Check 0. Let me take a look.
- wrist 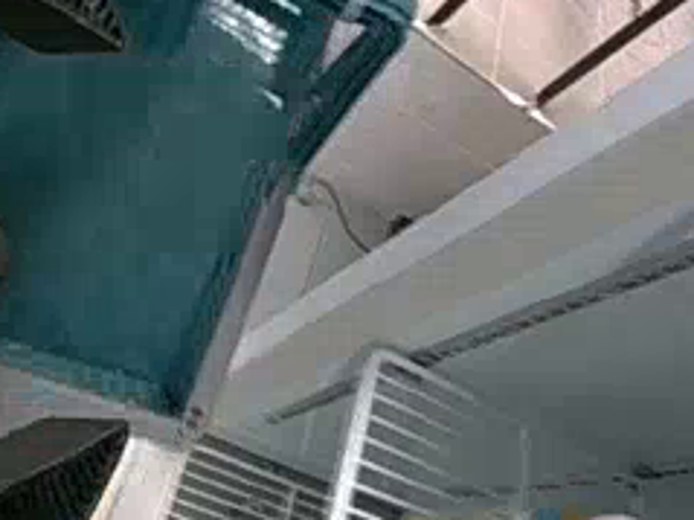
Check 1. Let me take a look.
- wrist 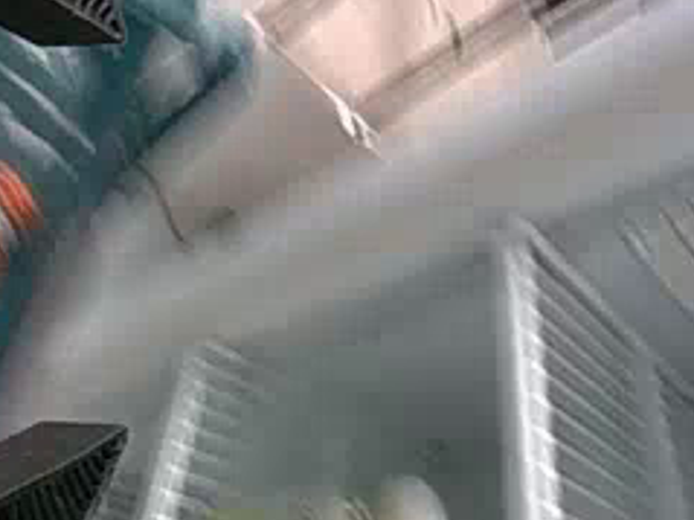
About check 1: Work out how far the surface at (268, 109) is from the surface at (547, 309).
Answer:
39.6 inches
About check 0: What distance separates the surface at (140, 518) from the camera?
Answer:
33.7 inches
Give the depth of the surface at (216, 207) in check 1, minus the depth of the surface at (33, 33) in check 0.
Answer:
51.7 inches
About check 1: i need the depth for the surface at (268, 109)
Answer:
49.8 inches
